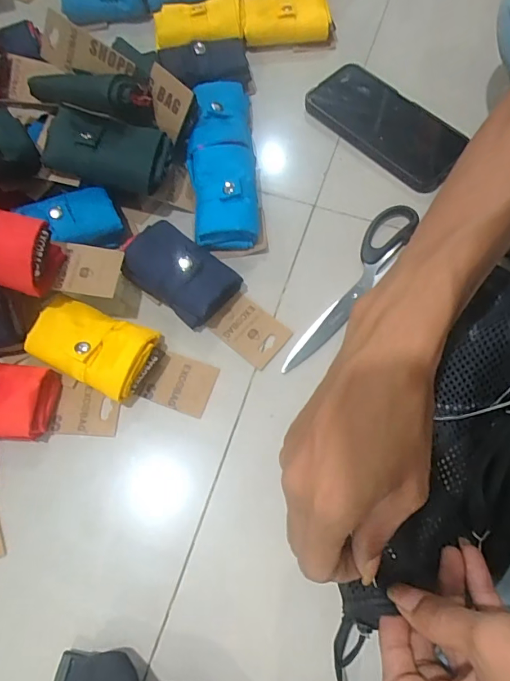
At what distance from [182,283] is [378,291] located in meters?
0.183

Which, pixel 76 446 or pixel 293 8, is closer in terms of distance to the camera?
pixel 76 446

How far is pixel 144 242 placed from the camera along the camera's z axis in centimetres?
37.5

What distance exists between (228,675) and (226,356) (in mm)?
225

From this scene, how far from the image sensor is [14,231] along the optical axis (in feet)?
1.123

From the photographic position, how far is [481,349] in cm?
27.7

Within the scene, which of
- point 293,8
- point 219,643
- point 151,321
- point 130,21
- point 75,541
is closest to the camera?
point 219,643

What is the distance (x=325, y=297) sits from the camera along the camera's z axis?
39.5 cm

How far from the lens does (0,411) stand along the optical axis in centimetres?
33.8

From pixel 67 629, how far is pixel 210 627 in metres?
0.101

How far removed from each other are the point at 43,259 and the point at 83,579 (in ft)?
0.791

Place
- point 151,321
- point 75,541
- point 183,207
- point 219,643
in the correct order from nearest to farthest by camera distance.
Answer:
point 219,643, point 75,541, point 151,321, point 183,207

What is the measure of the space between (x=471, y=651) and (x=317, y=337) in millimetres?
233

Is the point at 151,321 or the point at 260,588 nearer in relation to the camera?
the point at 260,588

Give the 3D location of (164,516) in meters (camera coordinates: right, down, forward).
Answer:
(-0.068, 0.132, 0.333)

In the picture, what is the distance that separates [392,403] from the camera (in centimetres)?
21.5

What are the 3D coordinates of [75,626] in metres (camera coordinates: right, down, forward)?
(-0.125, 0.199, 0.310)

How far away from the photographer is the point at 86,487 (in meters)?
0.344

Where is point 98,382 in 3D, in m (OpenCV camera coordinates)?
(-0.123, 0.033, 0.349)

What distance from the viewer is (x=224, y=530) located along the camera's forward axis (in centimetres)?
31.9

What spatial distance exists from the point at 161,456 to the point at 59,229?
0.217 meters

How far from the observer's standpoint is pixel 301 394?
36.2 centimetres
